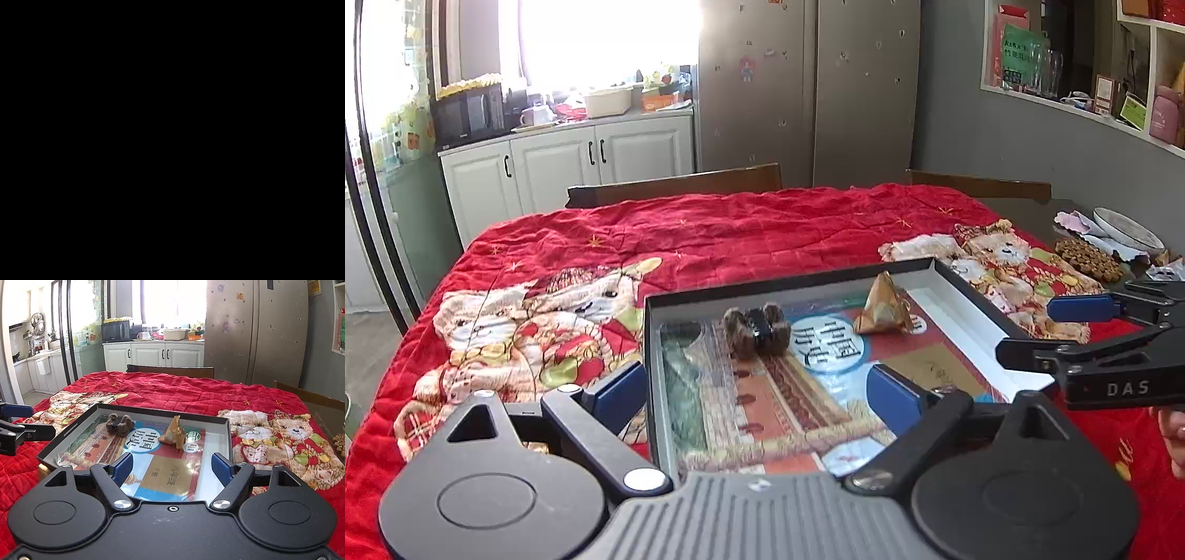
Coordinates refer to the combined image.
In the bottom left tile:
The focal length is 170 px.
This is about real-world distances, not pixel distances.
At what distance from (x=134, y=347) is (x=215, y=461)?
2.050 meters

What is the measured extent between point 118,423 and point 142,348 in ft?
5.840

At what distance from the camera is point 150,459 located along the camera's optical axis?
28.8 cm

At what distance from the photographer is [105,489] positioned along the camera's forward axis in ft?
0.217

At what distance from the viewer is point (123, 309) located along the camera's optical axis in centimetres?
202.0

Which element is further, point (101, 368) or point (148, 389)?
point (101, 368)

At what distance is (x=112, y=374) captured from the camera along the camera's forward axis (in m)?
0.701

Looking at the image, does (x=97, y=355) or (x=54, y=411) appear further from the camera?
(x=97, y=355)

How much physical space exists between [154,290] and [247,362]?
1.716 m

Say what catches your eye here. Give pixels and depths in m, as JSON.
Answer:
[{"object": "box", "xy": [228, 435], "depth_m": 0.308}, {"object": "red-quilted desk", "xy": [173, 389], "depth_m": 0.553}]

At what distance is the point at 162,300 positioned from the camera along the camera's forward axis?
1.925 meters

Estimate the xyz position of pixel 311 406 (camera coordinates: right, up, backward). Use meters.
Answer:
(0.560, 0.050, -0.507)

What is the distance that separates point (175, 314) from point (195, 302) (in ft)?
1.050

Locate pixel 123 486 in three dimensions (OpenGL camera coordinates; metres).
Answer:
(-0.074, -0.102, -0.237)

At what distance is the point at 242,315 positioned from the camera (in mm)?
1086

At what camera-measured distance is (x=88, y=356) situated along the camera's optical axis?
77.92 inches

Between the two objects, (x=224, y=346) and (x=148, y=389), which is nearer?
(x=148, y=389)

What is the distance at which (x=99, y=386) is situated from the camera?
0.599 m
